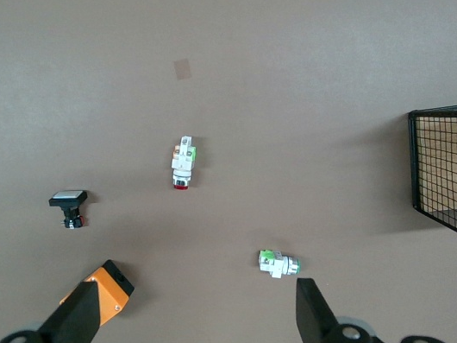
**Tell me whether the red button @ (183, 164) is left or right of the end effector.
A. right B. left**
B.

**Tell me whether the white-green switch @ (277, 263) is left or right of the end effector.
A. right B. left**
A.

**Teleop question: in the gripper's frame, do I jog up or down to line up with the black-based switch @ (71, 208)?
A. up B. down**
B.

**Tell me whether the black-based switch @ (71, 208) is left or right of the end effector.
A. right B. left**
B.

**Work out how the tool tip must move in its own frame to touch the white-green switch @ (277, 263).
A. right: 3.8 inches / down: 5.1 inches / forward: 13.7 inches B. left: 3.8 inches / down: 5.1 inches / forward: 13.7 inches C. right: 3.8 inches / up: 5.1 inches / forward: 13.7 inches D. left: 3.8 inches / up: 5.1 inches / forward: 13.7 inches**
A.

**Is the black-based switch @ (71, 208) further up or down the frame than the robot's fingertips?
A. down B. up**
B.

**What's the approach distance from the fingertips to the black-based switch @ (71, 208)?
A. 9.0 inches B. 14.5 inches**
B.

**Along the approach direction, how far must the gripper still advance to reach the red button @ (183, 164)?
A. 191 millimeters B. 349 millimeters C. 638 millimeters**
B.

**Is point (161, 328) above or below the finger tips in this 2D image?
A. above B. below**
B.

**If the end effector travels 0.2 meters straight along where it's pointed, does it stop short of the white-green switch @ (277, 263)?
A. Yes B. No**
A.

